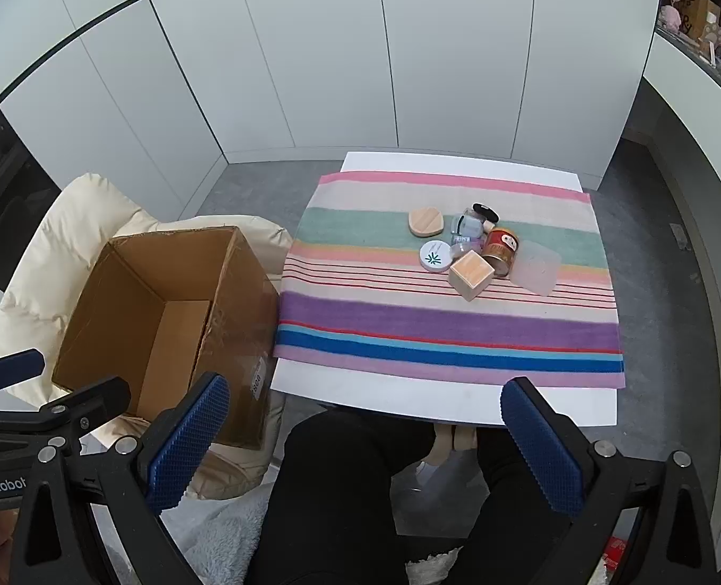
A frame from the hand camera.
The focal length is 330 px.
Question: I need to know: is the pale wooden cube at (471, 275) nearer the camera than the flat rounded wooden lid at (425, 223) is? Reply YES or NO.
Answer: YES

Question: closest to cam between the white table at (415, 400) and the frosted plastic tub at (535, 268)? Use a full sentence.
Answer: Measured from the camera, the closer of the white table at (415, 400) and the frosted plastic tub at (535, 268) is the white table.

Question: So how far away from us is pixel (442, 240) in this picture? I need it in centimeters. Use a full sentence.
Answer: The range from the camera to pixel (442, 240) is 56.0 cm.

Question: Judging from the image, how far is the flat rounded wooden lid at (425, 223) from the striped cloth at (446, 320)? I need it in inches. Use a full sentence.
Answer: In the real scene, the flat rounded wooden lid at (425, 223) and the striped cloth at (446, 320) are separated by 7.1 in, point to point.

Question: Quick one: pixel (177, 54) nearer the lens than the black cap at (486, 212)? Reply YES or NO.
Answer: NO

